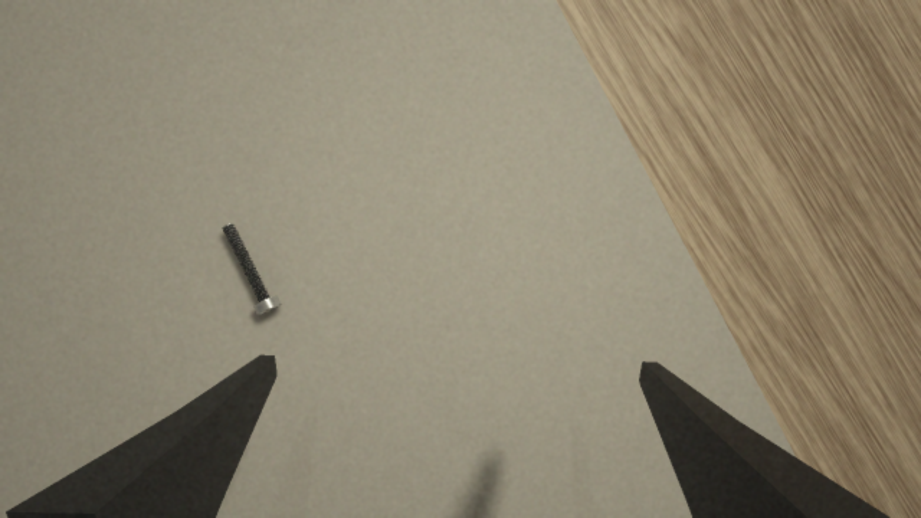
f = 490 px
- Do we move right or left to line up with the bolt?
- It's left for the bolt.
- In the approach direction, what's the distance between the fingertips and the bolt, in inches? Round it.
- Roughly 2 in.
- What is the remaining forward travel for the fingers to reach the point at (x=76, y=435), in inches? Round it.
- 1 in or so.
